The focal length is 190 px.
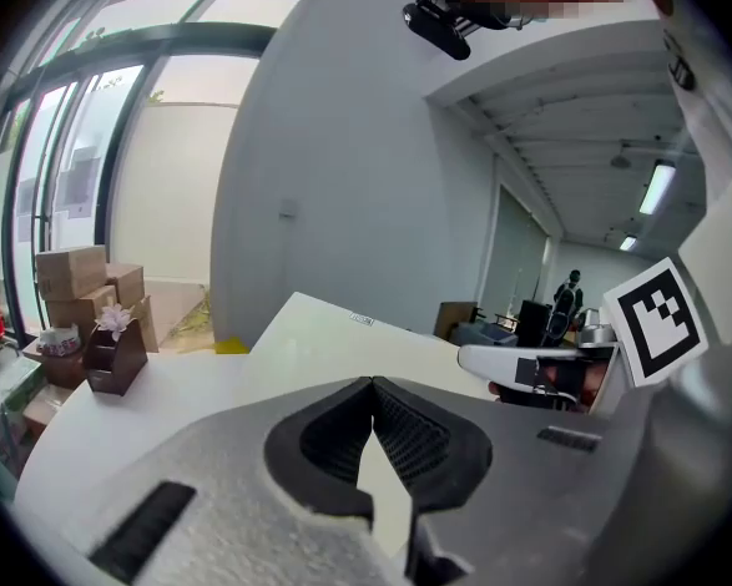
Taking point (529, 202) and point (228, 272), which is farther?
point (529, 202)

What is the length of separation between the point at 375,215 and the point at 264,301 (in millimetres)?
818

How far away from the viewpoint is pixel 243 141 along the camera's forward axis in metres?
0.67

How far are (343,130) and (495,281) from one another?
238.2 centimetres

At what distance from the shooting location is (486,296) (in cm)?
212.9

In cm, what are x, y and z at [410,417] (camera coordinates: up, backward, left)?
(-5.1, -6.8, -1.8)

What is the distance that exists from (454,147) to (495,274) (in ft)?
5.36

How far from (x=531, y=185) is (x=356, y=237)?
2770 millimetres

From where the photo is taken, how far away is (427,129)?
1.09 meters

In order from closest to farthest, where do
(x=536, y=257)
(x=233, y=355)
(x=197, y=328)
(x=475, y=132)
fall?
(x=233, y=355), (x=197, y=328), (x=475, y=132), (x=536, y=257)

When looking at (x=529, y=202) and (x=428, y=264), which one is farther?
(x=529, y=202)

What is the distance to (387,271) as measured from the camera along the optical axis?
1.25m

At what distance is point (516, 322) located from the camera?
2306 mm

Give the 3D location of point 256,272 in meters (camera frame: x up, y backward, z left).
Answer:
(0.103, -0.886, 0.564)

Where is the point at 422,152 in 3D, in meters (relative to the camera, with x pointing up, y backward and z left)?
(1.012, -1.127, -0.403)

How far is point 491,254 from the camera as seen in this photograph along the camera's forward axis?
77.21 inches

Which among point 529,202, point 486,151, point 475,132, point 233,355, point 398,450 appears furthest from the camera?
point 529,202

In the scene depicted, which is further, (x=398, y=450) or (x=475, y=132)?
(x=475, y=132)

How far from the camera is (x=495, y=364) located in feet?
0.40

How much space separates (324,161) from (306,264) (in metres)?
0.58

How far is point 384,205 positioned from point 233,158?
0.88 metres

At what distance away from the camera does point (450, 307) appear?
166.7 centimetres

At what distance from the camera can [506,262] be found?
224.4 cm
